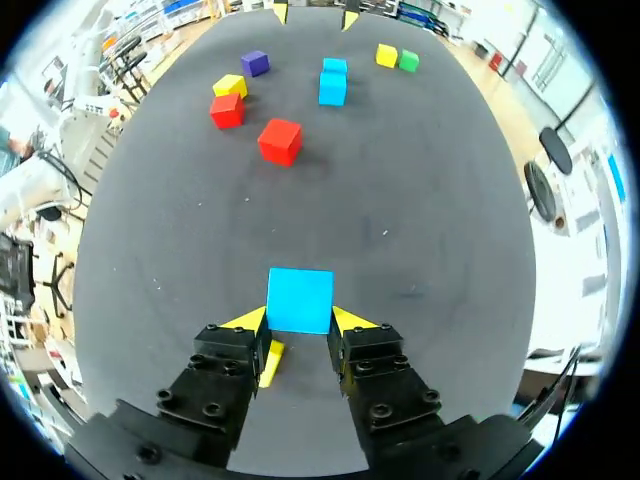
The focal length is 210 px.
### What is the camera-frame offset (left/right, up/down, forward/back) of the purple cube at pixel x=256, y=60 relative to the blue cube at pixel x=298, y=294?
left 3 inches, up 11 inches, forward 5 inches

### where is the red cube at pixel x=227, y=107 relative to the purple cube at pixel x=256, y=60 in camera left/right, up/down, forward/back terms?
left 1 inch, down 4 inches, back 1 inch

### Seen from the camera, does the blue cube at pixel x=298, y=294 have to move closer or farther to get over to the yellow cube at pixel x=232, y=84?
farther

### Would you say the blue cube at pixel x=298, y=294 is wider than 0.62 inches? Return a boolean.
true

